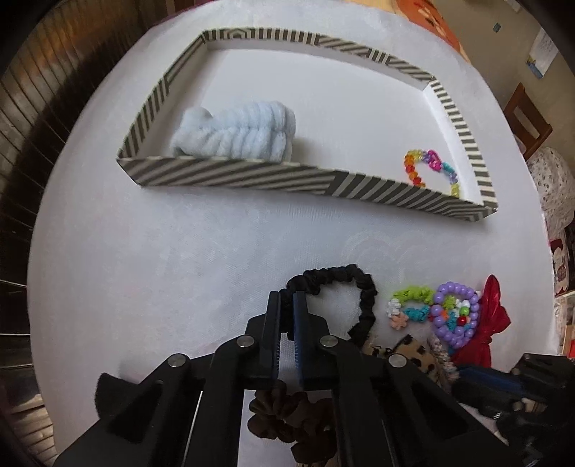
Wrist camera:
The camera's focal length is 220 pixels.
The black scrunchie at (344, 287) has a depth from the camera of 14.3 cm.
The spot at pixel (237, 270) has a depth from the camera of 13.7 cm.
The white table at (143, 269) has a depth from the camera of 12.8 cm.
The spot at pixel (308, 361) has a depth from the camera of 7.1 cm.
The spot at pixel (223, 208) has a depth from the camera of 14.6 cm.
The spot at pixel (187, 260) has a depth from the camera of 13.4 cm.
